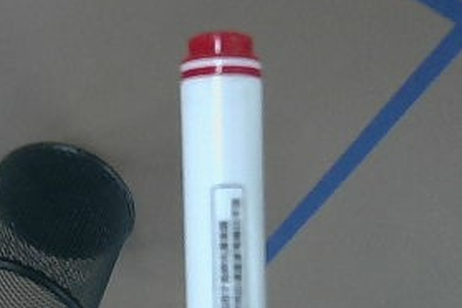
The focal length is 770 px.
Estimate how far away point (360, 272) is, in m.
0.423
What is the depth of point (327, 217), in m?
0.405
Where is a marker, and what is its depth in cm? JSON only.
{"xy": [221, 65], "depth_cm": 13.1}
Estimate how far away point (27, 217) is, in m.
0.364
